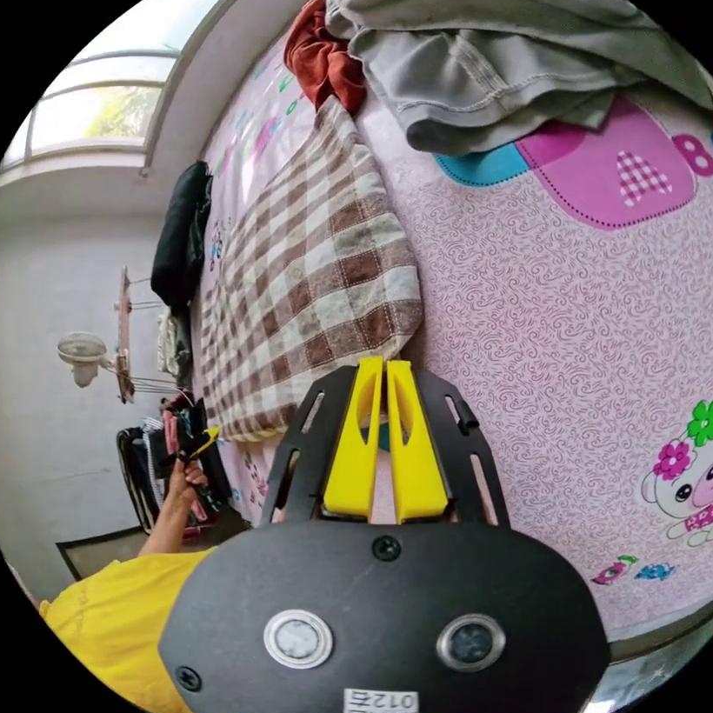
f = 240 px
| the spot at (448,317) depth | 17 centimetres. |
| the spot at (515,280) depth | 14 centimetres. |
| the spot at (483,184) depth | 14 centimetres. |
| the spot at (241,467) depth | 57 centimetres. |
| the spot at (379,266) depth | 19 centimetres. |
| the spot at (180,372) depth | 99 centimetres. |
